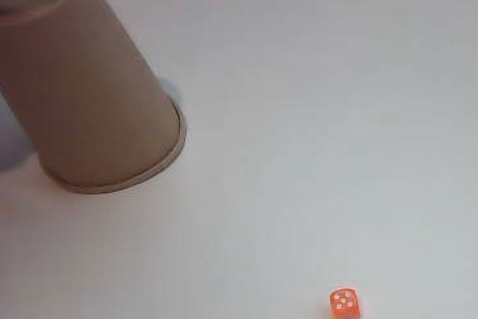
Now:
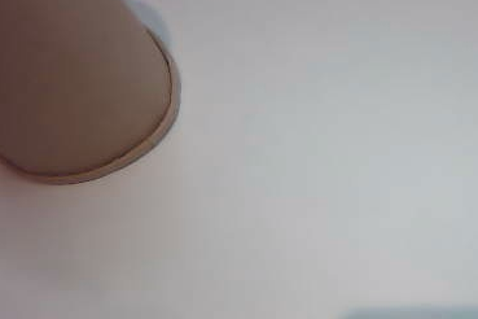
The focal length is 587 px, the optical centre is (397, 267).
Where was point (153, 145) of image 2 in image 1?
[161, 169]
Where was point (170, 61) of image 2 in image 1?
[179, 115]
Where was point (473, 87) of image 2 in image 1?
[397, 132]
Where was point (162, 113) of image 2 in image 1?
[171, 146]
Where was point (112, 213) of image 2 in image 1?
[126, 212]
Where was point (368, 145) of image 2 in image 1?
[318, 169]
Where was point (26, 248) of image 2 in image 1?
[61, 235]
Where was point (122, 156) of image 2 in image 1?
[138, 174]
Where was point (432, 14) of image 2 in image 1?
[370, 87]
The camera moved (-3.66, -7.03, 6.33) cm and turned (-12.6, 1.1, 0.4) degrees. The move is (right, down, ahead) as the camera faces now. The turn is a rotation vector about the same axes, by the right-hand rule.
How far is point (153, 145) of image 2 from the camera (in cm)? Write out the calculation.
In image 1: (161, 169)
Lens distortion: small
With the camera's turn undone = (161, 169) rotated by (12.6, -1.1, -0.4) degrees = (131, 29)
Parallax in y = 29 - 145 = -116 px
Pixels from centre = 29 - 267 = -238 px
Depth = (focal length * move down - pixels from centre * move ahead) / parallax = (587 * (-7.03) - (-238) * 6.33) / (-116) = (-4126.61 - (-1506.54)) / (-116) = -2620.07 / (-116) = 22.6 cm
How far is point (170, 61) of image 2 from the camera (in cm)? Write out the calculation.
In image 1: (179, 115)
Lens distortion: small
With the camera's turn undone = (179, 115) rotated by (12.6, -1.1, -0.4) degrees = (145, -34)
Parallax in y = -34 - 61 = -95 px
Pixels from centre = -34 - 267 = -301 px
Depth = (focal length * move down - pixels from centre * move ahead) / parallax = (587 * (-7.03) - (-301) * 6.33) / (-95) = (-4126.61 - (-1905.33)) / (-95) = -2221.28 / (-95) = 23.4 cm
